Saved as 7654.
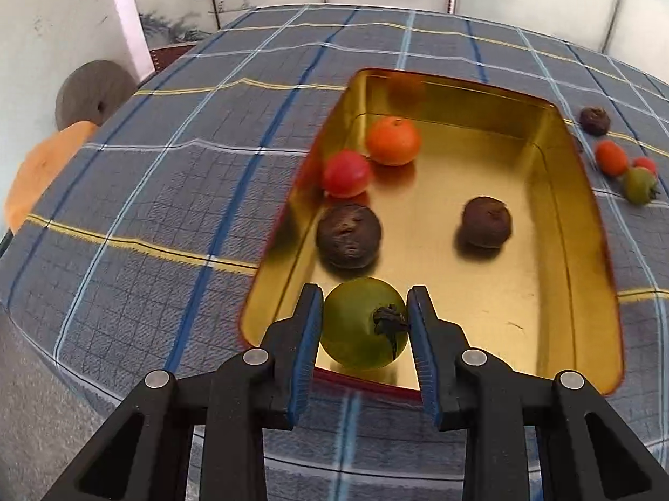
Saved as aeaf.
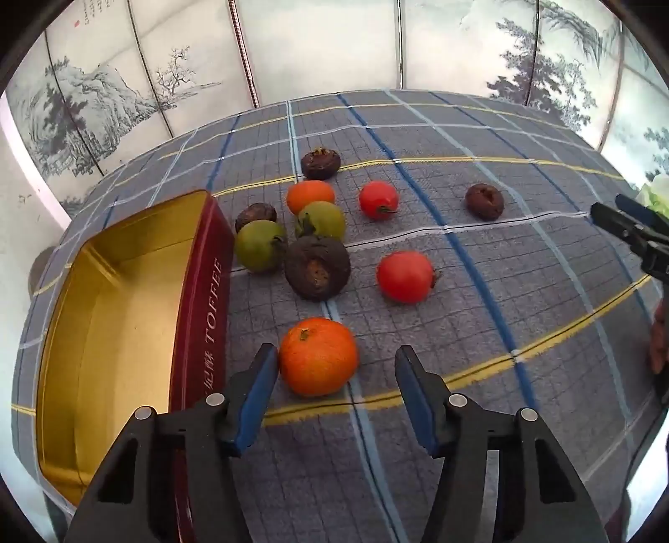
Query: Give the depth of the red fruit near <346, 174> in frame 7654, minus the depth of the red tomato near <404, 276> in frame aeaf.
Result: 3.0 inches
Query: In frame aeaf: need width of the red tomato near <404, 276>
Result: about 1.4 inches
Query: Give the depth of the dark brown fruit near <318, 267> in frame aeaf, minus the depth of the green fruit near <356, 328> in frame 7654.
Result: 1.0 inches
